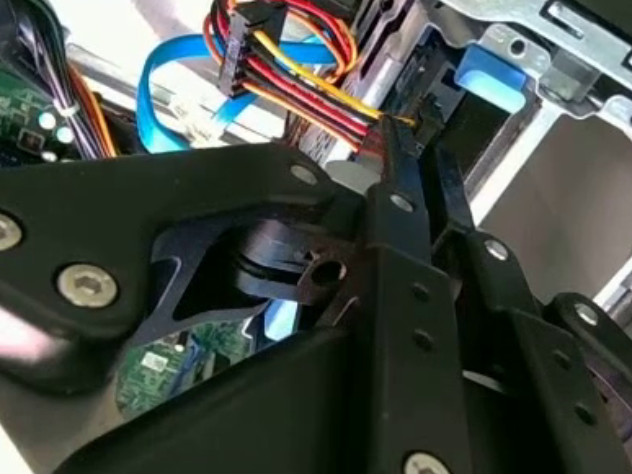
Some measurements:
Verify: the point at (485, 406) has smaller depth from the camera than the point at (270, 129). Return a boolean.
True
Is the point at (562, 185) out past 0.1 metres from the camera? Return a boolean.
True
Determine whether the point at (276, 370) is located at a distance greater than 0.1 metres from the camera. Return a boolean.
False
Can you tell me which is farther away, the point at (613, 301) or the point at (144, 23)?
point at (144, 23)
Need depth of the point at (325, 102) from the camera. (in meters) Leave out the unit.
0.154
